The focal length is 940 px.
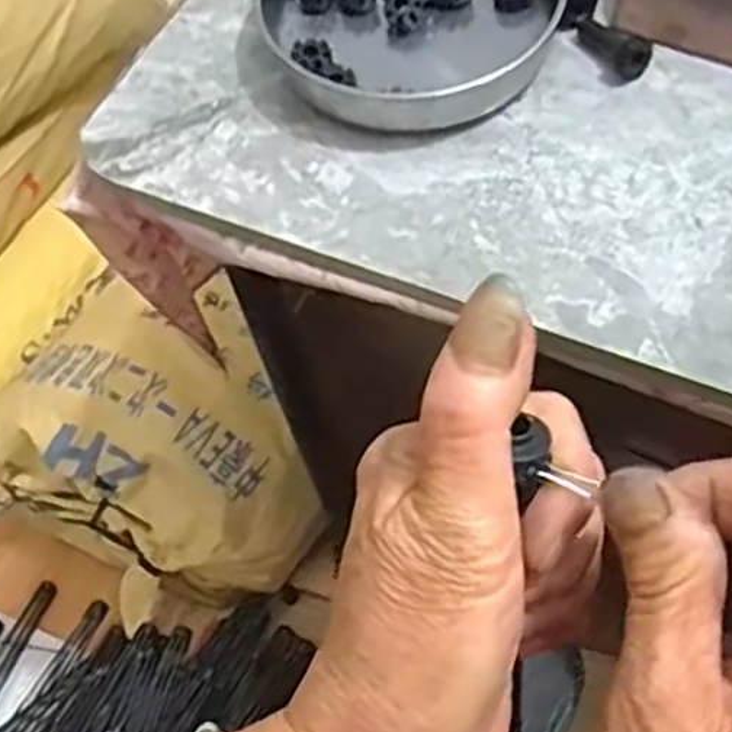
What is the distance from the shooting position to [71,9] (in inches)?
47.18

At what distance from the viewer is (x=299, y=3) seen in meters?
0.496

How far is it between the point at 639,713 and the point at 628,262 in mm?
241

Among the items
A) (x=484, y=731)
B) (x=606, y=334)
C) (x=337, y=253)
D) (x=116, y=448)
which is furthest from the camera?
(x=116, y=448)

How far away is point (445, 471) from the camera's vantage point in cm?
20.9

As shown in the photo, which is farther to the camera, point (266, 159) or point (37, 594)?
point (37, 594)

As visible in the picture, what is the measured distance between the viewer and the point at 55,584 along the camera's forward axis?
1199mm

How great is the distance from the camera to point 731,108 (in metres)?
0.435

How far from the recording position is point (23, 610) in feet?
3.878

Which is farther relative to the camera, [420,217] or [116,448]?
[116,448]

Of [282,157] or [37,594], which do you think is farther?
[37,594]

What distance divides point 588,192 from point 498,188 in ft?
0.130

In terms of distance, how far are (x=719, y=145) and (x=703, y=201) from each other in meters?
0.033

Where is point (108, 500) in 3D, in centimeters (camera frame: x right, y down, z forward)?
(-27.9, 14.9, 104.0)

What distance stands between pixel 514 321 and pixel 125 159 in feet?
0.982

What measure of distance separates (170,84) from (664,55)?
0.236 metres

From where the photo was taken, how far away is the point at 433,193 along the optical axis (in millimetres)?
428

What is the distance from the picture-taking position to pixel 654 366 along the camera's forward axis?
369 millimetres

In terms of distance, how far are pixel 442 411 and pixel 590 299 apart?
0.197 m

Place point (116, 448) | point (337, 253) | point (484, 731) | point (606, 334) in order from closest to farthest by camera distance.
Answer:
point (484, 731)
point (606, 334)
point (337, 253)
point (116, 448)

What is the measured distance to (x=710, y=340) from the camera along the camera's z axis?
369 mm

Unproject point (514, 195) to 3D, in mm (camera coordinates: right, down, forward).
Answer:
(66, -74, 422)

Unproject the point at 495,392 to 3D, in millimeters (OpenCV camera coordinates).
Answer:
(29, 6, 207)
